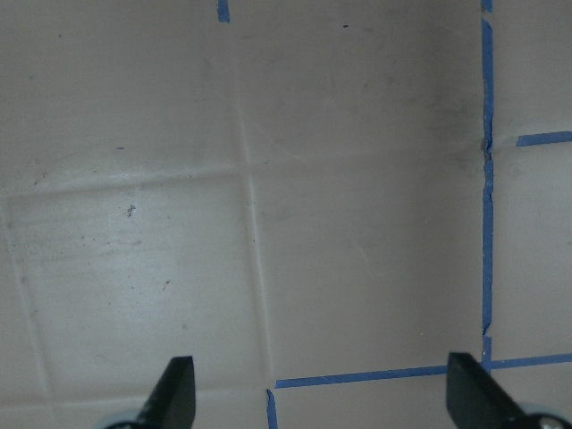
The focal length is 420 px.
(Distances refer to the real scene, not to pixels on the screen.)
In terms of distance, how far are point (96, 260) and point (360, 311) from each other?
27.9 cm

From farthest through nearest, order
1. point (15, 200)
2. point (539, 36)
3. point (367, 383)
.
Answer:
point (367, 383) → point (15, 200) → point (539, 36)

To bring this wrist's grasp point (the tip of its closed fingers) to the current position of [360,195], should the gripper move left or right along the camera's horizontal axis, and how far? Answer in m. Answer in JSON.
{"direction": "right", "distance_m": 0.060}

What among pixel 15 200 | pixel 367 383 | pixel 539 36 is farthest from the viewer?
pixel 367 383

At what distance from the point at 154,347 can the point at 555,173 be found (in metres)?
0.45

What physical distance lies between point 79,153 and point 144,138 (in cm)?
6.6

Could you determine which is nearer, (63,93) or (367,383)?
(63,93)

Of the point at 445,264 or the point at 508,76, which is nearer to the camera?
the point at 508,76

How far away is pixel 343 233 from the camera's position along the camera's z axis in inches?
16.55

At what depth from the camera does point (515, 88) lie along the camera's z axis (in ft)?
1.27

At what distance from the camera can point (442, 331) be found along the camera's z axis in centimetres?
44.3

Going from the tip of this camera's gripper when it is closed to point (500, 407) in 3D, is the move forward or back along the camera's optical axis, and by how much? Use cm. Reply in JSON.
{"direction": "back", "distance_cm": 5.0}

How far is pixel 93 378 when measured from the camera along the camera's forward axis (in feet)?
1.50

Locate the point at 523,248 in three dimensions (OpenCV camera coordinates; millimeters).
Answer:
(240, 35, 422)

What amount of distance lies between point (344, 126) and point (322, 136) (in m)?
0.02

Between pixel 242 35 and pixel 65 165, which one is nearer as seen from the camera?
pixel 242 35

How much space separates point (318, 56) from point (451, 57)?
123 millimetres

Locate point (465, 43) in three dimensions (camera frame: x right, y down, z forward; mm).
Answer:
(162, -157, 380)

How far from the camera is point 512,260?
0.42 m

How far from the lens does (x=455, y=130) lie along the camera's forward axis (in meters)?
0.40

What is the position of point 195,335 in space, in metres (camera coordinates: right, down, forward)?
(-0.099, 0.130, 0.446)

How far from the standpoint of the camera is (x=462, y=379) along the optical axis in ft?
0.43

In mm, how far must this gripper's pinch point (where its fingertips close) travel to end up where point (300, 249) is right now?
265

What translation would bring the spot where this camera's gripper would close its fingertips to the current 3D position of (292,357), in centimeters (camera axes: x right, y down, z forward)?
(-0.7, 9.7, 29.1)

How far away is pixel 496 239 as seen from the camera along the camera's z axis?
1.379ft

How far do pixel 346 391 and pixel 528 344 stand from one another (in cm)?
20.3

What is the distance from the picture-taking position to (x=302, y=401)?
46.3 cm
